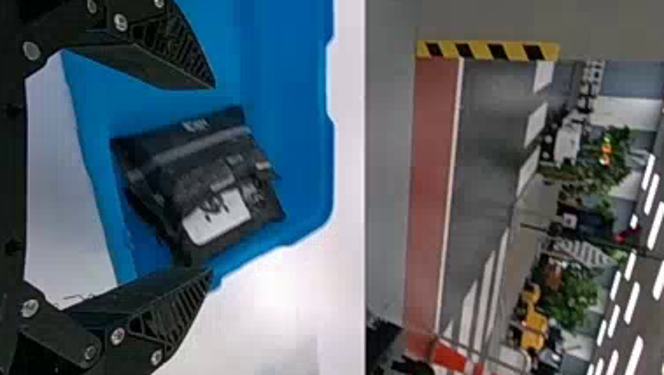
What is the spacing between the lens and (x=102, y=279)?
31.5 cm

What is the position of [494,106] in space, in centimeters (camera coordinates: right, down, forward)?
(190.6, -95.5, 433.9)

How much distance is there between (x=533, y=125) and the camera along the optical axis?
6.861 meters

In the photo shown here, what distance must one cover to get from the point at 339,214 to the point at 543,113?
8.513m

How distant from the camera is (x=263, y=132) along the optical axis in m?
0.430

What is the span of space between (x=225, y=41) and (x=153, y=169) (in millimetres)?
153

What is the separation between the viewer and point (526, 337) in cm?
816.4

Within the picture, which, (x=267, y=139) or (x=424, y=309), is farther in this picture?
(x=424, y=309)

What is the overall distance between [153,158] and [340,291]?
434 millimetres

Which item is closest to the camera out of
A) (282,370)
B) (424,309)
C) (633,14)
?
(282,370)

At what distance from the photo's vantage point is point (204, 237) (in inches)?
13.15

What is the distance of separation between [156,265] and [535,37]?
86.14 inches

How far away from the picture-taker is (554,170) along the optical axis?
27.365 ft

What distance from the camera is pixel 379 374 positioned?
6.515 ft

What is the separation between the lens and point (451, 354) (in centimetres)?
387.2

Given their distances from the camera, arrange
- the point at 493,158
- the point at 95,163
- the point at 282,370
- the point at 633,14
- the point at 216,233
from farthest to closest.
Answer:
the point at 493,158 → the point at 633,14 → the point at 282,370 → the point at 216,233 → the point at 95,163

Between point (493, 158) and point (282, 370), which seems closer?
point (282, 370)

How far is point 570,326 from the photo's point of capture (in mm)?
10036

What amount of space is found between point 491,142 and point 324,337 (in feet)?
14.478

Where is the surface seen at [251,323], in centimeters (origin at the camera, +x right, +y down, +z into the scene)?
(-10.2, 17.3, 48.8)

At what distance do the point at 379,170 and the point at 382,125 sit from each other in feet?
0.906

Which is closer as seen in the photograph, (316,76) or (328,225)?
(316,76)

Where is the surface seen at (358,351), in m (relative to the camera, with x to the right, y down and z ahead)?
(0.052, 0.325, 0.756)
